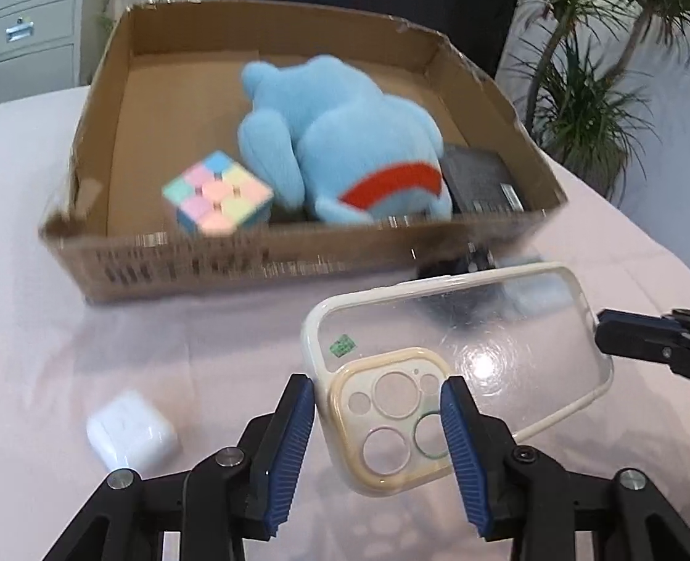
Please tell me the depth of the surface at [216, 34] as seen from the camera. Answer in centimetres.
~37.9 cm
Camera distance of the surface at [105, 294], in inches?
~8.6 in
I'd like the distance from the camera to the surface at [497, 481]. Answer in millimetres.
~68 mm
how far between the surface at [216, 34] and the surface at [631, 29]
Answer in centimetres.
~183.2 cm
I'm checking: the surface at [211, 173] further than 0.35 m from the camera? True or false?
False
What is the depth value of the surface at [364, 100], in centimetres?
~27.9 cm
